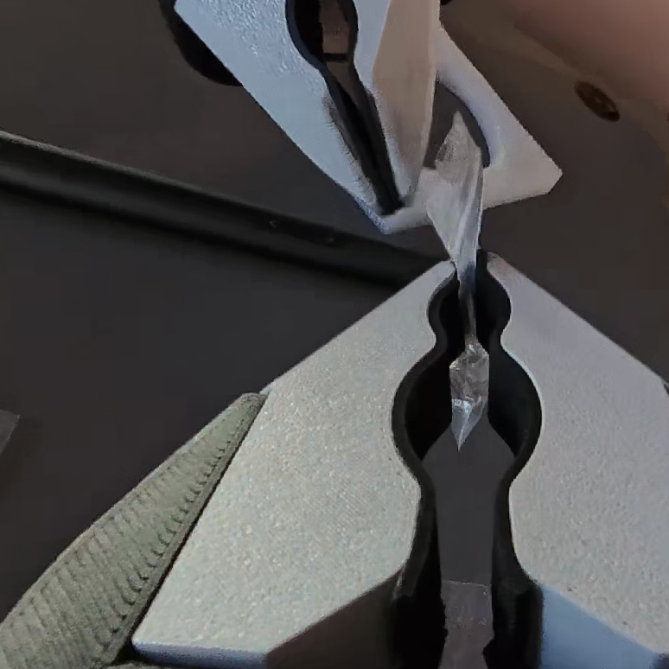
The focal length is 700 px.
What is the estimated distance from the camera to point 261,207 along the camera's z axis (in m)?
0.238

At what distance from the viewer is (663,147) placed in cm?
42.0

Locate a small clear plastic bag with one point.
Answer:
(459, 223)

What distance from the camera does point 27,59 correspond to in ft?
0.847

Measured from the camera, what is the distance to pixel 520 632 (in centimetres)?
7.5

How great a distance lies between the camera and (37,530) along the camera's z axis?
6.93 inches

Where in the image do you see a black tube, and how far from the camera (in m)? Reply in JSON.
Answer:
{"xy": [151, 187], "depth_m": 0.227}

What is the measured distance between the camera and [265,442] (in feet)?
0.302
